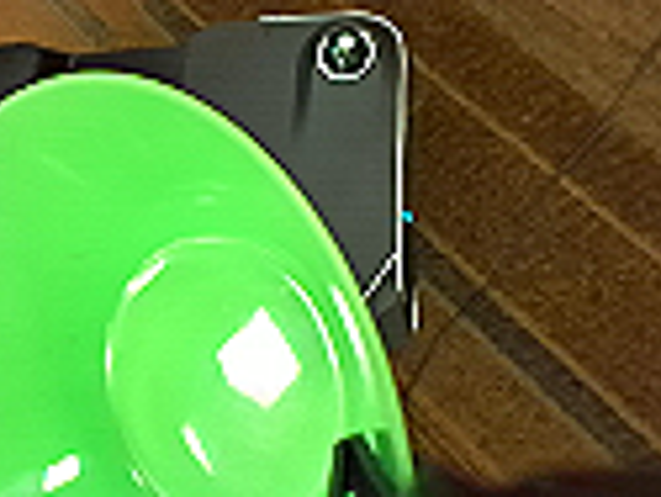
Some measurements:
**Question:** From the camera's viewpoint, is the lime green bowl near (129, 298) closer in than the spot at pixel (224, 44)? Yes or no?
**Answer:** yes

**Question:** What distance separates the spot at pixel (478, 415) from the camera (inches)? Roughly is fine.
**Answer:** roughly 26 in

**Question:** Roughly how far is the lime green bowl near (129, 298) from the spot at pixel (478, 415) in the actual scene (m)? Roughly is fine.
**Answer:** roughly 0.60 m

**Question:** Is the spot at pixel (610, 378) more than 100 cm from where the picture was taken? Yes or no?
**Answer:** no

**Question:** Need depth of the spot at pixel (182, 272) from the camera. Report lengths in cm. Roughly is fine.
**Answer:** roughly 18 cm

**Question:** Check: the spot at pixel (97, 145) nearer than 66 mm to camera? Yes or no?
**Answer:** no

